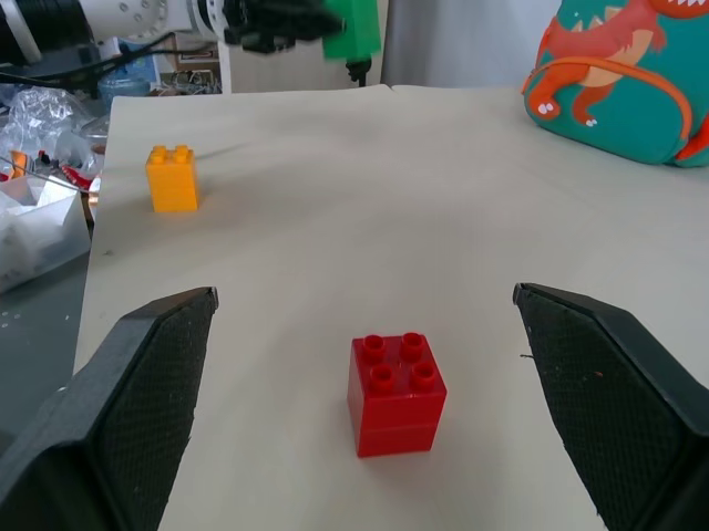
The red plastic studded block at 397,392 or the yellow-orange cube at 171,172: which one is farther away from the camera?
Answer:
the yellow-orange cube
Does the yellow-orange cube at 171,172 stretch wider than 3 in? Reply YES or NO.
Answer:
NO
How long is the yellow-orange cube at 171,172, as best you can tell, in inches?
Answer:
approximately 1.8 in
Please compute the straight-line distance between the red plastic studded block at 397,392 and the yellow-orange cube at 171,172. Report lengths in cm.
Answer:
approximately 24.1 cm
